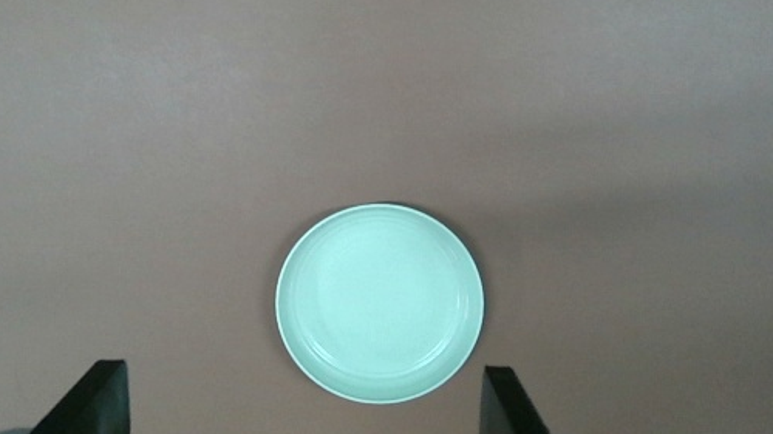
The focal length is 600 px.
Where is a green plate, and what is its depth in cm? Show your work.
Position in the image: (379, 303)
Edges: (274, 304), (484, 304)
Apparent size = 484 - 274 = 210 px
Physical size ≈ 20.2 cm
Depth = focal length × physical size / apparent size = 600 × 20.2 / 210 = 57.7 cm
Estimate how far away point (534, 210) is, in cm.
59.0
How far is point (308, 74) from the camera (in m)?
0.578
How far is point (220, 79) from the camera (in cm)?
58.0
